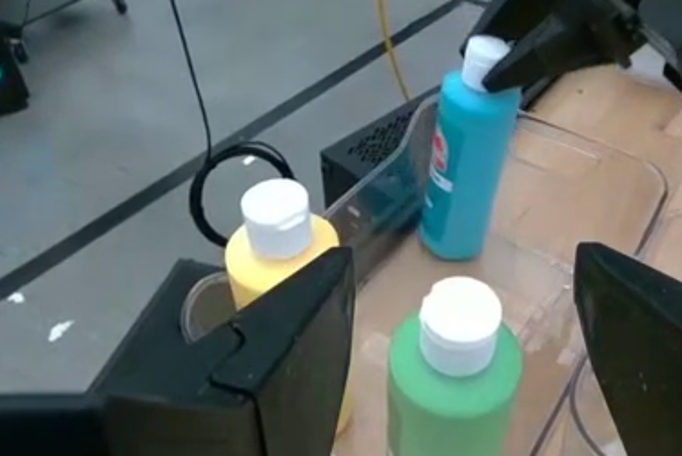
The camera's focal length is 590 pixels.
**Question:** After a horizontal flip of the picture, would the yellow bottle near x=285, y=235 sit further to the right or left than the green bottle near x=456, y=353?
Options: left | right
**Answer:** right

**Question:** Viewed in portrait after a clockwise quarter-turn, does the green bottle near x=456, y=353 lie toward the bottom or top?
Options: bottom | top
**Answer:** bottom

**Question:** Looking through the back of a transparency of this image, is the white cap near x=463, y=306 on the right or left of the yellow bottle near x=285, y=235?
Options: right | left
**Answer:** left

